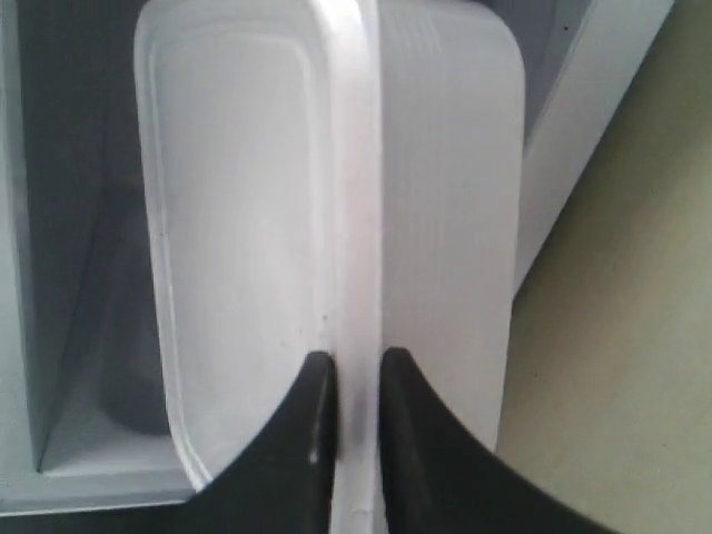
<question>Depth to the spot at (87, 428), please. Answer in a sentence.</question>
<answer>From the viewpoint of this photo, the spot at (87, 428) is 10.6 inches away.</answer>
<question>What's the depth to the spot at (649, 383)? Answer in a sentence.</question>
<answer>The depth of the spot at (649, 383) is 8.3 inches.</answer>
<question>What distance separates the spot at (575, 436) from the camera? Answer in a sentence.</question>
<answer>The distance from the camera to the spot at (575, 436) is 9.6 inches.</answer>
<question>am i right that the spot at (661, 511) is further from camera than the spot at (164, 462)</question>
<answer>no</answer>
